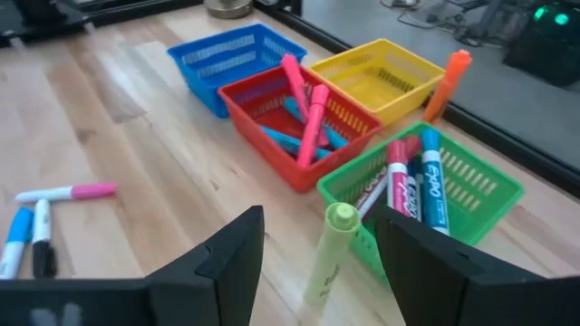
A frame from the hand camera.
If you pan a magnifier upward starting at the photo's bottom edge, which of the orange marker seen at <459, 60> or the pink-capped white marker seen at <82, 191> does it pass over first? the pink-capped white marker
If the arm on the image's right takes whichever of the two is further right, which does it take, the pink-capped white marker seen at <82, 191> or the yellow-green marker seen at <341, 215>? the yellow-green marker
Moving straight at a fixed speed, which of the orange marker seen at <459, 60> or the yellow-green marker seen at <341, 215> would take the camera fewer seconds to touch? the yellow-green marker
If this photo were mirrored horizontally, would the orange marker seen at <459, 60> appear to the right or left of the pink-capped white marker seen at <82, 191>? left
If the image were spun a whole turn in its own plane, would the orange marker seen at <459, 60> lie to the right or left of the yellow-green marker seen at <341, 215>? right
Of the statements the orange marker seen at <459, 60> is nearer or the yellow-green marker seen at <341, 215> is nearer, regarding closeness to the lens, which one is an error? the orange marker is nearer
